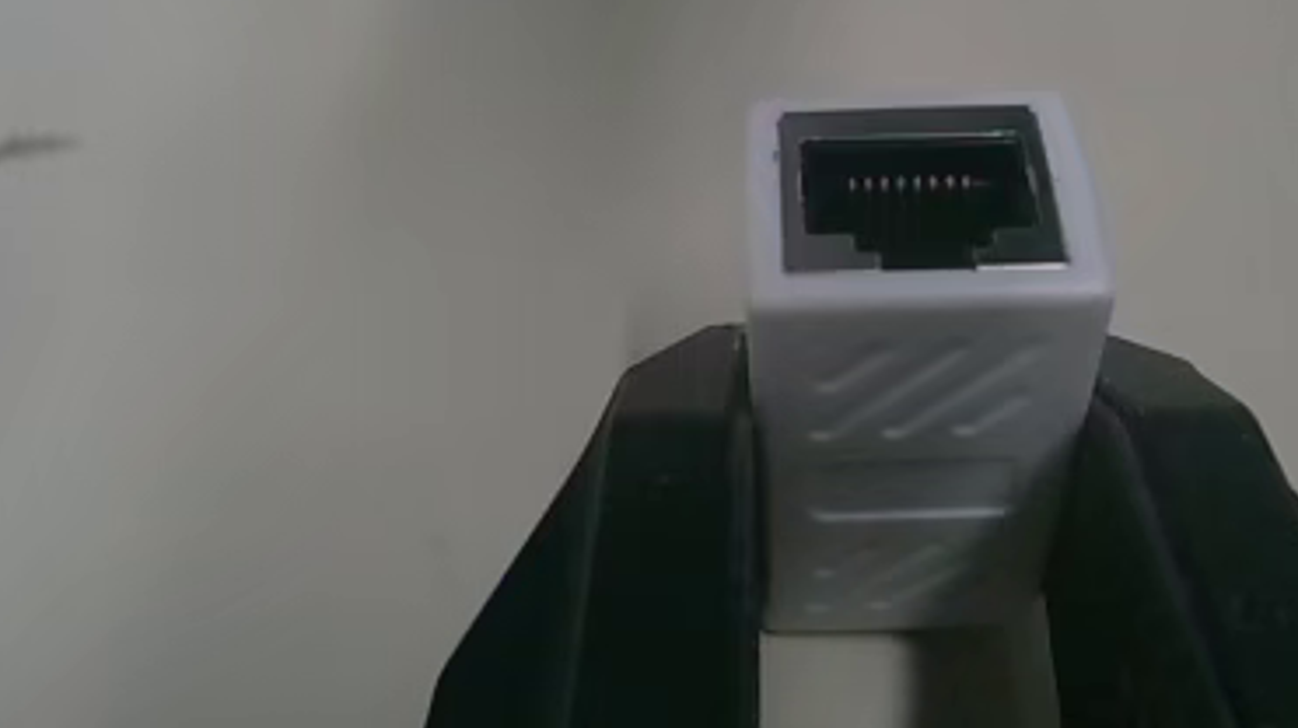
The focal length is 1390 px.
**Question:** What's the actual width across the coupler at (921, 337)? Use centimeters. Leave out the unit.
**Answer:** 2.0

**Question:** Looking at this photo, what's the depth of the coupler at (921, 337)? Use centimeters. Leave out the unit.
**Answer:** 7.7

